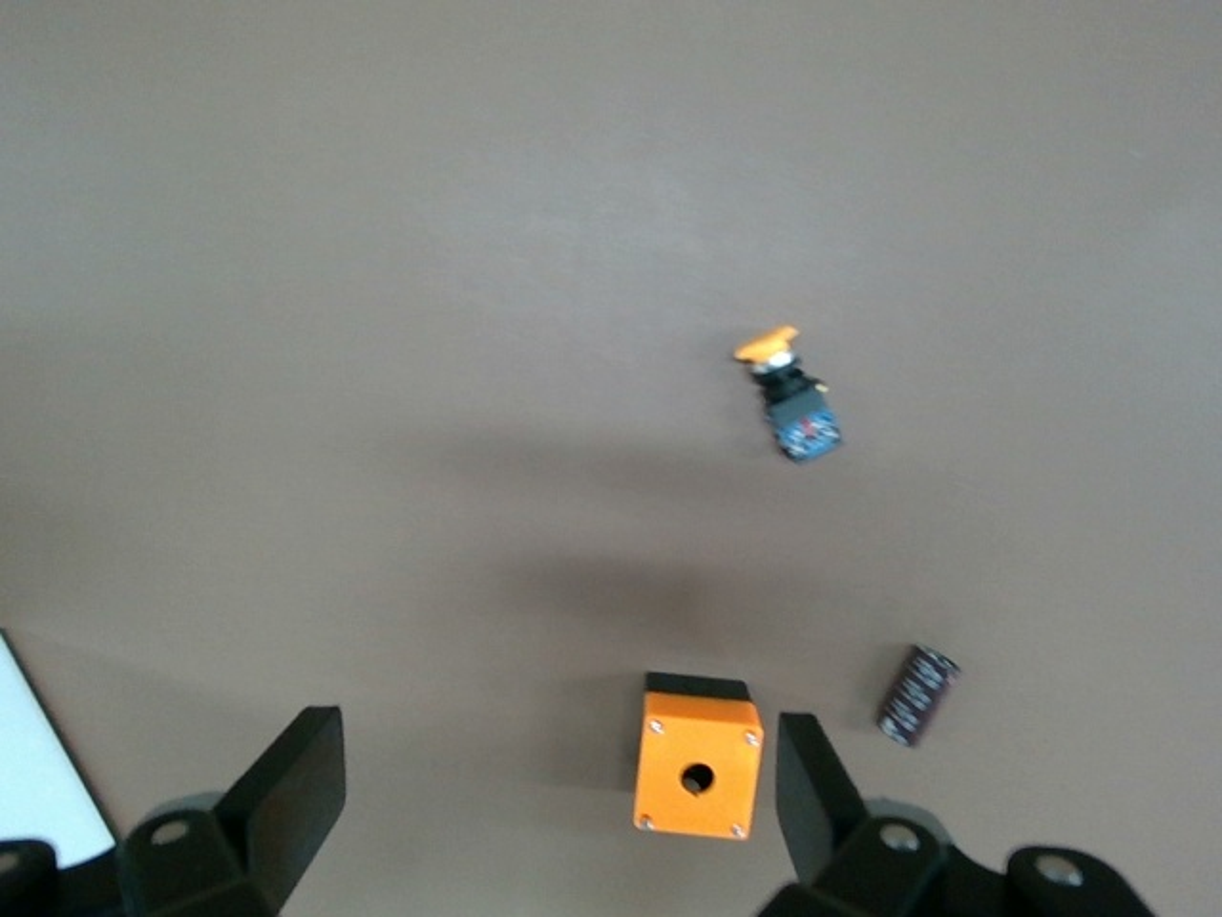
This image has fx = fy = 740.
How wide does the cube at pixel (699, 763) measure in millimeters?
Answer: The span of the cube at pixel (699, 763) from edge to edge is 76 mm.
